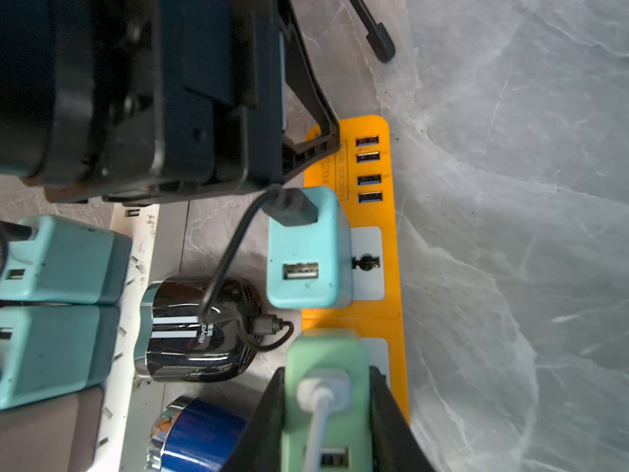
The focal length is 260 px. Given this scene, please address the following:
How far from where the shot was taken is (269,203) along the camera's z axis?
0.083 metres

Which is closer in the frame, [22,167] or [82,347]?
[22,167]

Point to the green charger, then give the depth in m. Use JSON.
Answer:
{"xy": [326, 351], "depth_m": 0.080}

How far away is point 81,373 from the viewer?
0.491ft

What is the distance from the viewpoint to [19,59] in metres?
0.057

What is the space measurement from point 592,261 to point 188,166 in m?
0.186

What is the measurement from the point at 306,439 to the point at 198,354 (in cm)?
9.1

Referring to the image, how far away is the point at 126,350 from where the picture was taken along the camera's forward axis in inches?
6.49

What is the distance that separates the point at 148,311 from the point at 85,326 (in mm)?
31

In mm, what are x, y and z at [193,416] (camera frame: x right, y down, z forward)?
(-64, 90, 146)

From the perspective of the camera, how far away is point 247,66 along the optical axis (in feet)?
0.237

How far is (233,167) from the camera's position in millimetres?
72

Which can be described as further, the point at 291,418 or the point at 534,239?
the point at 534,239

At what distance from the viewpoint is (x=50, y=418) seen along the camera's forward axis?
138mm

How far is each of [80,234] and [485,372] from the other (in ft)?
0.744

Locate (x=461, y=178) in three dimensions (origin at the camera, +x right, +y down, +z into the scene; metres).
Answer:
(0.089, -0.033, 0.155)

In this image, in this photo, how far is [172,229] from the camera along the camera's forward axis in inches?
7.58

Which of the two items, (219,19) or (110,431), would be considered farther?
(110,431)
